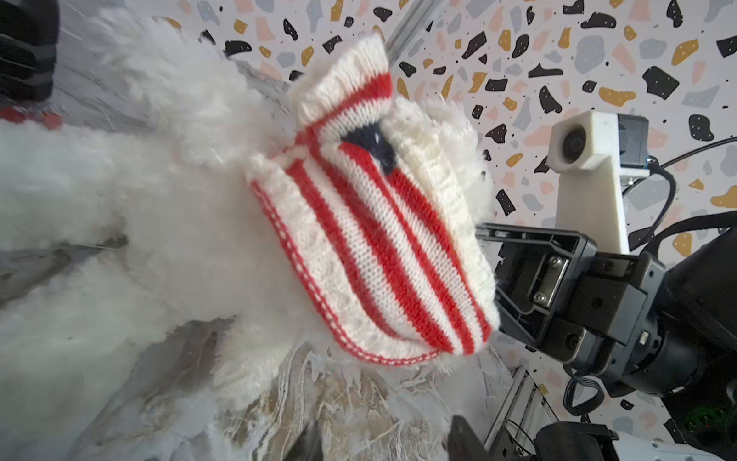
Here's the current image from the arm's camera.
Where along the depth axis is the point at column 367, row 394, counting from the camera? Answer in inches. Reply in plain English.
The range from the camera to the point at column 367, row 394 is 13.0 inches.
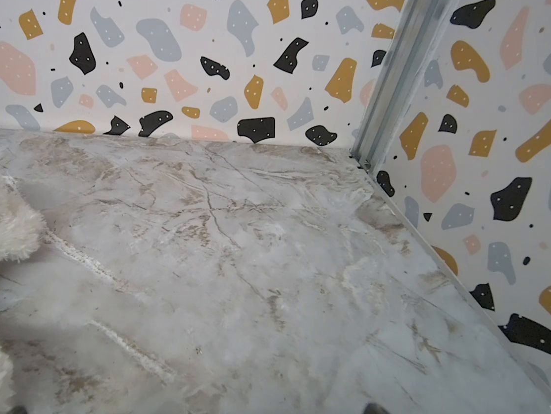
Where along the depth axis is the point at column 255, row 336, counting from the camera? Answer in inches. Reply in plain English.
The range from the camera to the point at column 255, row 336 is 8.9 inches.
